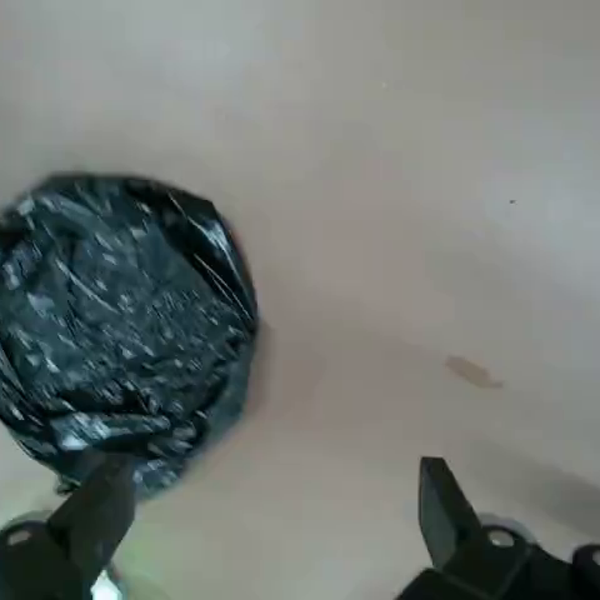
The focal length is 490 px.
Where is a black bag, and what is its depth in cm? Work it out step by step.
Pixel: (106, 294)
Edges: (15, 206), (214, 439)
Apparent size = √((214 − 15)² + (439 − 206)²) = 306 px
Real size ≈ 31.4 cm
Depth = focal length × real size / apparent size = 490 × 31.4 / 306 = 50.3 cm
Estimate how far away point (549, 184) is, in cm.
47.9
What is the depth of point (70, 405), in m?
0.578
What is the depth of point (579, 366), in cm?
54.0
